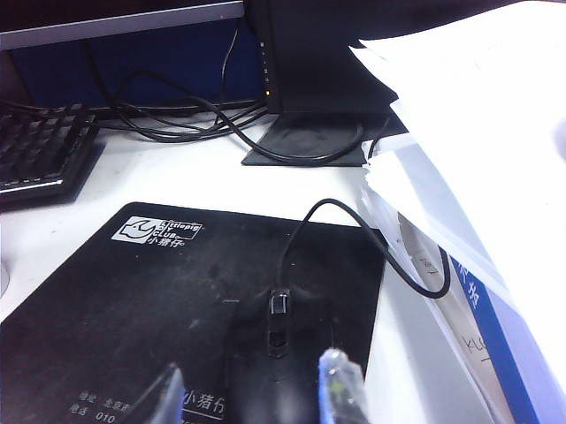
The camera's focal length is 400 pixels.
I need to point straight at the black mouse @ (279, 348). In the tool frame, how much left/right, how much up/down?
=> Right by 0.2 cm / down by 9.3 cm.
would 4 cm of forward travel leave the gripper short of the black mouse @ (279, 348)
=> Yes.
